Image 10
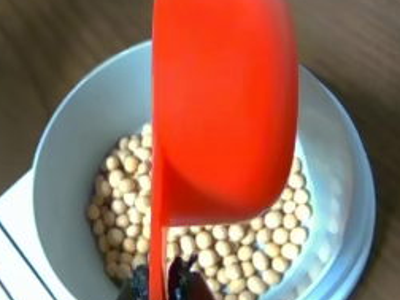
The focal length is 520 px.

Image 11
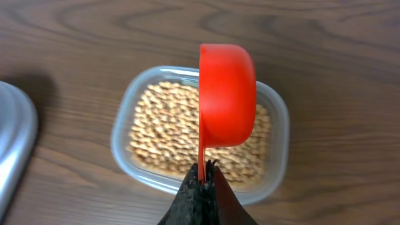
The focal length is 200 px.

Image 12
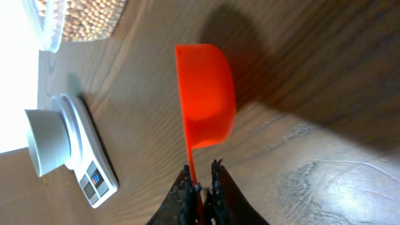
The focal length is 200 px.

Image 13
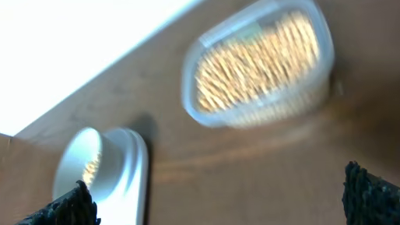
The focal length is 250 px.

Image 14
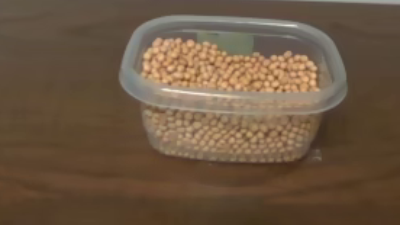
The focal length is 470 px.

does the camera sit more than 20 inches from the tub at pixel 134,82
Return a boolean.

False

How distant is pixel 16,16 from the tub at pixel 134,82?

11.9 inches

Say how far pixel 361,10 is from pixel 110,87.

13.7 inches

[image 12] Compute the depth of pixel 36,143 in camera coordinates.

11.8 inches

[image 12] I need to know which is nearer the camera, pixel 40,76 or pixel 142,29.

Pixel 142,29

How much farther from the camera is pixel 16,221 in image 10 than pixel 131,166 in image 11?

2.9 inches

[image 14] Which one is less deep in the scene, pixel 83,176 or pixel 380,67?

Pixel 83,176

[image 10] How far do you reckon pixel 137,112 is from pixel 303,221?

3.4 inches

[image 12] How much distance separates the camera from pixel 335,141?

4.2 inches

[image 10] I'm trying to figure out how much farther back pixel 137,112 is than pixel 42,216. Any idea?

1.6 inches

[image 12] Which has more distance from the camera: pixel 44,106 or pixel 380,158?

Pixel 44,106

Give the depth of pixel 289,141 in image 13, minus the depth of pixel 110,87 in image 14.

-6.6 inches

